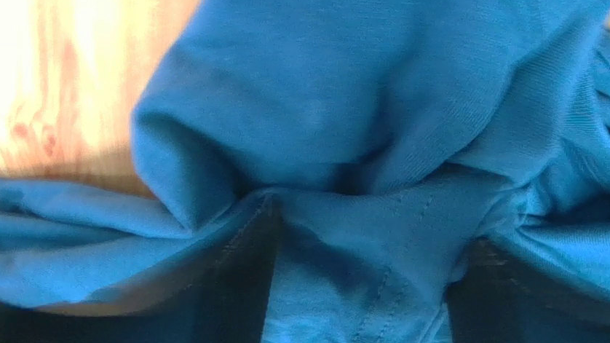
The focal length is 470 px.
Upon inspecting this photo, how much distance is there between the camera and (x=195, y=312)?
0.078m

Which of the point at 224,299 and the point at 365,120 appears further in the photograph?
the point at 365,120

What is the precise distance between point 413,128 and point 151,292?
7.2 cm

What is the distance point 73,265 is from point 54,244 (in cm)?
1.8

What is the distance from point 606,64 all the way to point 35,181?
197mm

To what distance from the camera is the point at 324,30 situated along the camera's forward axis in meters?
0.116

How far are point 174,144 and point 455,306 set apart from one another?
3.40 inches

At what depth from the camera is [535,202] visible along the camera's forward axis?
0.126m

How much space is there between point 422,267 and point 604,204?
0.177ft

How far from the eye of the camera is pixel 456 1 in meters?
0.107

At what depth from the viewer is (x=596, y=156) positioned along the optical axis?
0.117 meters

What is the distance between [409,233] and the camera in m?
0.124

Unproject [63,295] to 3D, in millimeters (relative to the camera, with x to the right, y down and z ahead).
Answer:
(-78, 40, 166)

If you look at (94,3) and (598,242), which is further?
(94,3)

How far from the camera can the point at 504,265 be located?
8.8cm

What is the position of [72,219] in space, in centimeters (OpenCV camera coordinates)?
(-8.0, 1.6, 17.4)

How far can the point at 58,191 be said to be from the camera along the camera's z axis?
0.593 ft

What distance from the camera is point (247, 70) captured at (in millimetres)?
125

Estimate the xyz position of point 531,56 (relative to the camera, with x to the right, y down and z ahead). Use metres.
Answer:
(0.055, -0.028, 0.108)

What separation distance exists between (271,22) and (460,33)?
1.84 inches

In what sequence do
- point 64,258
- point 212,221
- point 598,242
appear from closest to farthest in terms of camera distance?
point 598,242, point 212,221, point 64,258

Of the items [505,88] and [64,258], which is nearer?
[505,88]

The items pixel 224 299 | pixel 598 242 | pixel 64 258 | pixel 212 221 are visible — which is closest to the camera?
pixel 224 299
